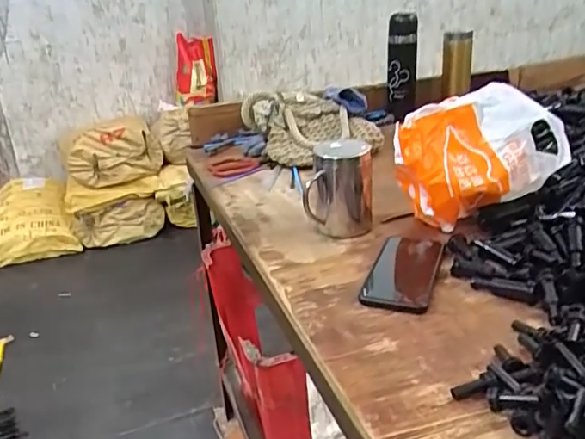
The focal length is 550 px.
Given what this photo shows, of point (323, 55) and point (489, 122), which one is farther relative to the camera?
point (323, 55)

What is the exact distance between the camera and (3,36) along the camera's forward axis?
92.63 inches

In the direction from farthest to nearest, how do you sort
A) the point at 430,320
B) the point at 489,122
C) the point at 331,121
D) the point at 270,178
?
the point at 331,121, the point at 270,178, the point at 489,122, the point at 430,320

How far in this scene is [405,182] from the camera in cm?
73.2

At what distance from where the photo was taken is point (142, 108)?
8.666 feet

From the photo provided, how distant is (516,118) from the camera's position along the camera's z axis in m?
0.700

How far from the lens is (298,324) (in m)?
0.578

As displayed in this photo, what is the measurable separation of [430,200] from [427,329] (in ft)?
0.702

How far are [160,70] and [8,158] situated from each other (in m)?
0.839

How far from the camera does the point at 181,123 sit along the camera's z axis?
221.2 cm

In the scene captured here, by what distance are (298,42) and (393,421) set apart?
2.362 metres

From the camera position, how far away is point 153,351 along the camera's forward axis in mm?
1697

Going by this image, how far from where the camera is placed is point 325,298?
2.073 ft

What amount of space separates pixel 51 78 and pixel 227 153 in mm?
1586

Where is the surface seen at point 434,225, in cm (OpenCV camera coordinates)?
(19.0, 0.7, 75.5)

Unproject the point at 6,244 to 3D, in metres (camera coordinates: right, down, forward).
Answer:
(-1.172, 0.101, 2.203)

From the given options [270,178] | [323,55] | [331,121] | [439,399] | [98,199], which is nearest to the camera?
[439,399]

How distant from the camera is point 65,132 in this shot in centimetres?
253.0

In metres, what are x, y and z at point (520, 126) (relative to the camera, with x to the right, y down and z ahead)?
(0.276, -0.114, 0.693)

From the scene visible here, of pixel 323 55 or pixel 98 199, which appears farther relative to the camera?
pixel 323 55

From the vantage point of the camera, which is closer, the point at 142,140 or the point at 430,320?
the point at 430,320

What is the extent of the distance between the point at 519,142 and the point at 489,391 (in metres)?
0.344

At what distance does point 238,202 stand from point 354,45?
200.3cm
